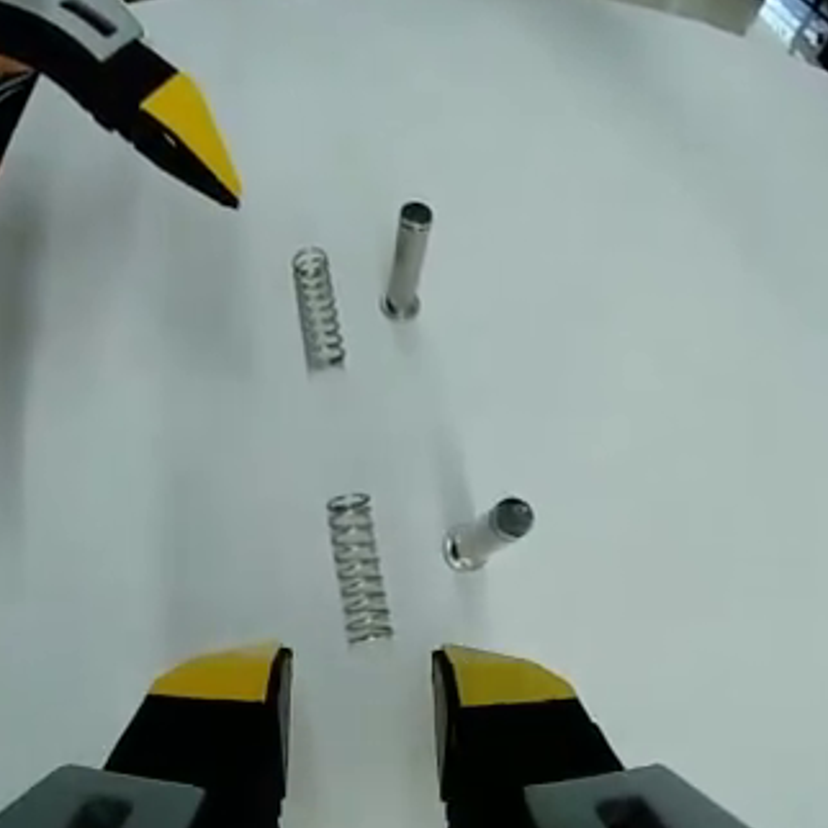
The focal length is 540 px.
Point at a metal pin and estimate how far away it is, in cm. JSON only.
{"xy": [402, 304], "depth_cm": 22.8}
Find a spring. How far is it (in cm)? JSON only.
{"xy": [356, 559], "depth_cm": 19.3}
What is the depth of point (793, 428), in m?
0.222
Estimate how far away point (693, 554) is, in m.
0.195
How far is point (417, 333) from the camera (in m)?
0.232
